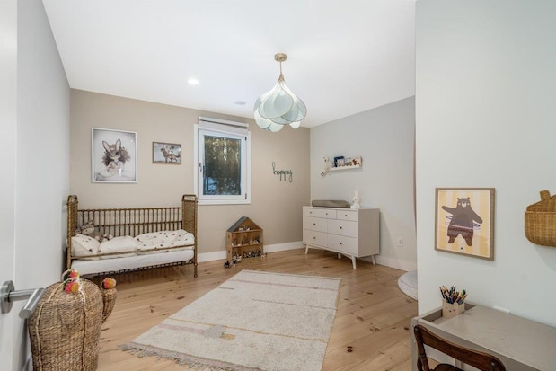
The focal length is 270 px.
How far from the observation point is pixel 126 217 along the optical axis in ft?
12.2

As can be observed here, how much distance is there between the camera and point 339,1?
188 centimetres

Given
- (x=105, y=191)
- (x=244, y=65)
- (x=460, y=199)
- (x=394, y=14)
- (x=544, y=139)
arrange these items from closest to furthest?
(x=544, y=139) < (x=460, y=199) < (x=394, y=14) < (x=244, y=65) < (x=105, y=191)

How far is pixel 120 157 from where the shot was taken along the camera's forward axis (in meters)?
3.76

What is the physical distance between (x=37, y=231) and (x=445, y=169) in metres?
2.75

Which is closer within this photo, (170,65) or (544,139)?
(544,139)

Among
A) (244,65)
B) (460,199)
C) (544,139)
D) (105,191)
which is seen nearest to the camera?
(544,139)

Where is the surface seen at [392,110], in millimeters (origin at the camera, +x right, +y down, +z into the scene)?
(1708, -1130, 3972)

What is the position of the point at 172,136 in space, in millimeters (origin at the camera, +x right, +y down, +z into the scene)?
(-1638, -763, 4126)

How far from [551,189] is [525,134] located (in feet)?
1.00

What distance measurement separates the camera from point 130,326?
88.5 inches

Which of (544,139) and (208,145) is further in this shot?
(208,145)

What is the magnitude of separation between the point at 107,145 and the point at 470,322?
4243mm

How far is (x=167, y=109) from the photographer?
13.4 ft

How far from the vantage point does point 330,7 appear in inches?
76.6

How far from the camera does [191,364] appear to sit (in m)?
1.75

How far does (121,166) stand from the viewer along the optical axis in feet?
12.3

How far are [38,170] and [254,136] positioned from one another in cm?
338

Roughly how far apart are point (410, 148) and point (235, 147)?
2.82m

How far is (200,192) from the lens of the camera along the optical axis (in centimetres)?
437

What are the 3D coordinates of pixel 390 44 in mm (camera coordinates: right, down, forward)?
(1009, -1267, 2385)

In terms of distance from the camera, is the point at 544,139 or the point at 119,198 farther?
the point at 119,198

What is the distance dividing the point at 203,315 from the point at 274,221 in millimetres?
2748
